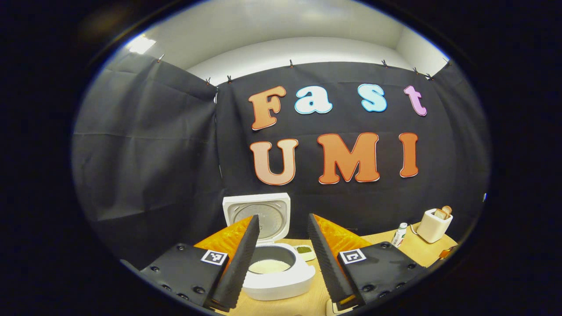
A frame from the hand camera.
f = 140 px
[request] From the camera, how far is the surface at (354, 162) in inches? No need to be exact. Return JSON.
[reply] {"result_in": 28}
[request] distance camera the surface at (237, 69)
(Unit: inches) No need to be exact. Return JSON.
[reply] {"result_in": 43}
[request] Between the open white rice cooker at (274, 263) and the surface at (203, 96), which is further from where the shot was taken? Return JSON.
[reply] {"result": "surface at (203, 96)"}
[request] From the camera, how far is the surface at (214, 216) in inches? No need to be exact. Return JSON.
[reply] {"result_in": 33}
[request] please estimate depth for the surface at (340, 186)
(Unit: inches) No need to be exact. Return JSON.
[reply] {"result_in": 29}
